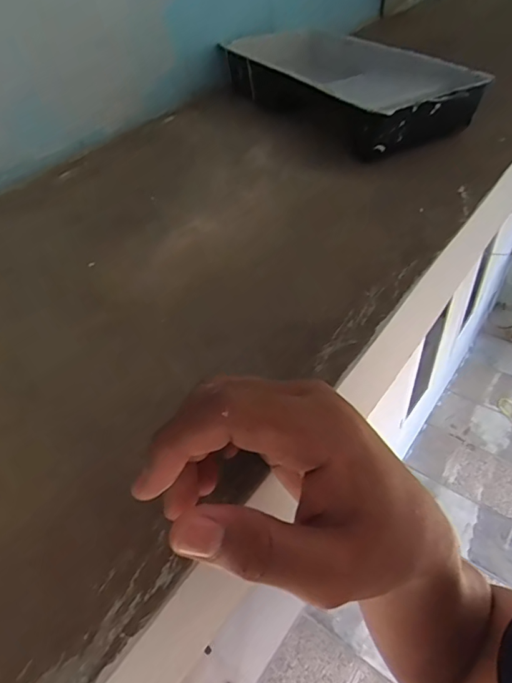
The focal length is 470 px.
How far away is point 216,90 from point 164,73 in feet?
0.229

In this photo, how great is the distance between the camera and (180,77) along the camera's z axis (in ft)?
1.908

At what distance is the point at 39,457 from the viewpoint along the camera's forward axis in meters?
0.246

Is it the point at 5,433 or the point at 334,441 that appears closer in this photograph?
the point at 334,441

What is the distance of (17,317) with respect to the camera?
33.2 cm

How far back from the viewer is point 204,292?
33.8cm

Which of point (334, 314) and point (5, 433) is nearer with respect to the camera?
point (5, 433)

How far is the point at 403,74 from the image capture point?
1.751 feet

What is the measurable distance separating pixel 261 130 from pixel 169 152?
10.5 cm

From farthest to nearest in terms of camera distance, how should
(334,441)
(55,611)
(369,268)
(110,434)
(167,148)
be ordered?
(167,148) > (369,268) > (110,434) > (55,611) > (334,441)

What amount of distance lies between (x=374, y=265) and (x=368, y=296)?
0.034m

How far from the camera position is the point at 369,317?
0.308m

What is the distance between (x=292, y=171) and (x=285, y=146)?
5.7 centimetres

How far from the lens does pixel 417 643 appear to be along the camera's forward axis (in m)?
0.293

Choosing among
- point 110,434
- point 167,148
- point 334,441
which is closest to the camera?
point 334,441

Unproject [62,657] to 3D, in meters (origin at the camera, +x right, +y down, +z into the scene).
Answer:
(-0.075, 0.122, 0.181)

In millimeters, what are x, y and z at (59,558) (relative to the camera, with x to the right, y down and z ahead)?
(-87, 96, 208)

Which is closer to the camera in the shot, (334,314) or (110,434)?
(110,434)

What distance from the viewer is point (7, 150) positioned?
484mm

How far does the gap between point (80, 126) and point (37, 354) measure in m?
0.331

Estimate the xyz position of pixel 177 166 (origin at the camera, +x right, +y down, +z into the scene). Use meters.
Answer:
(-0.081, -0.182, 0.487)

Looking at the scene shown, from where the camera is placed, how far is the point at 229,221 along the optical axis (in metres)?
0.407

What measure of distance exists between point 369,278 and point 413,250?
4.6 cm
